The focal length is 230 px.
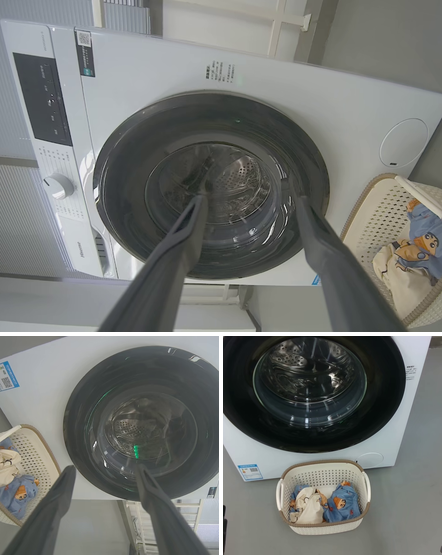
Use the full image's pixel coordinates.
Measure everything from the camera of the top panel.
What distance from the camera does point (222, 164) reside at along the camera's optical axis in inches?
20.58

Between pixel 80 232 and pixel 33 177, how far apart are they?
45.58 inches

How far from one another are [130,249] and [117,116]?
29.8 cm

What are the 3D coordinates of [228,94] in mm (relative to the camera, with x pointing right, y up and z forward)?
(12, 113, 362)

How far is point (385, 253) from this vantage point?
1.500 ft

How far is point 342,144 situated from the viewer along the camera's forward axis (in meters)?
0.438

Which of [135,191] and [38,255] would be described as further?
[38,255]

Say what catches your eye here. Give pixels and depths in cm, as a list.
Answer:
- black control panel (41, 99): 40.3 cm

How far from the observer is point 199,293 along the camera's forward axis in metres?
1.662

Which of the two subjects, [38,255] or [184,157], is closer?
[184,157]

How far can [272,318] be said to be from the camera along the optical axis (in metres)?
1.218

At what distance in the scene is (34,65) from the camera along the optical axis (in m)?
0.376

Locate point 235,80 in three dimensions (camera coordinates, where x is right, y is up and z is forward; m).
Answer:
(0.024, 0.142, 0.380)

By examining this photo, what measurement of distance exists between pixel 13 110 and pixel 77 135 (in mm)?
1187

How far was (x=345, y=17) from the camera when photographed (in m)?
0.836

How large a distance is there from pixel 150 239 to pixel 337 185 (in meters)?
0.438

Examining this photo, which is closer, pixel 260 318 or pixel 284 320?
pixel 284 320

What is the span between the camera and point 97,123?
418 millimetres
